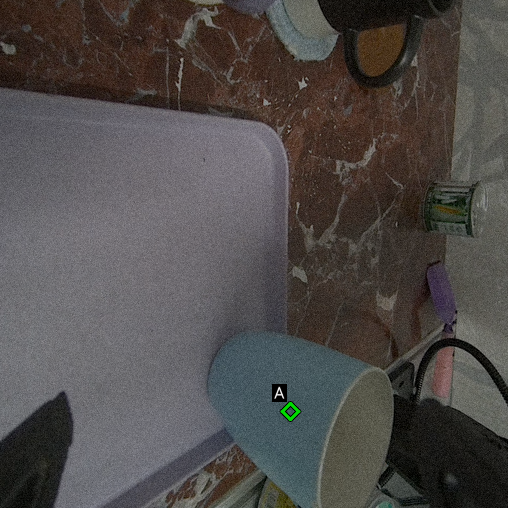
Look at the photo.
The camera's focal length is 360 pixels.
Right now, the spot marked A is 113 millimeters from the gripper tips.
